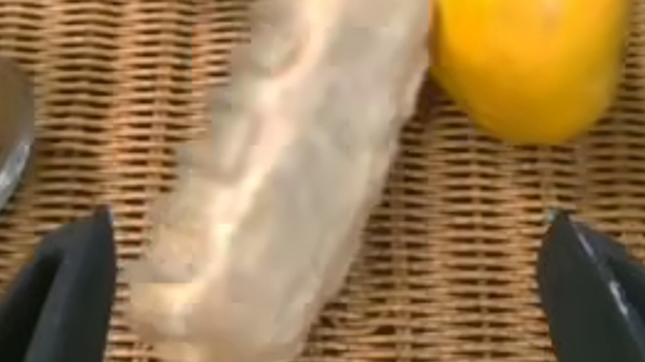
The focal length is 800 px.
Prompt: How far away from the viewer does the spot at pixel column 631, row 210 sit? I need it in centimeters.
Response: 29.9

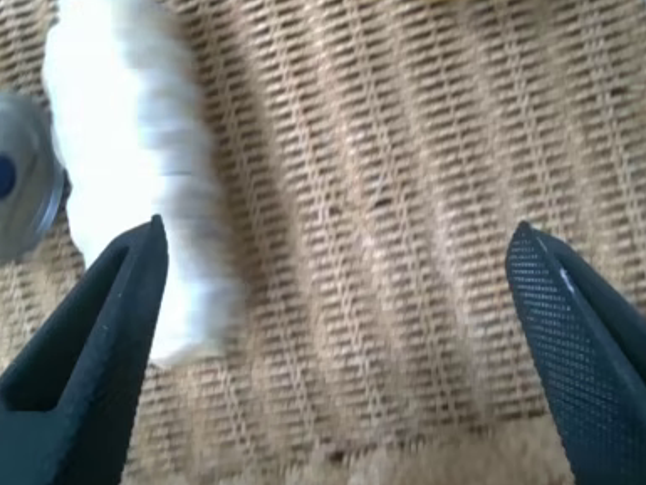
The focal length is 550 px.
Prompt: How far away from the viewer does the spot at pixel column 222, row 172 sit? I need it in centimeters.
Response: 22.6

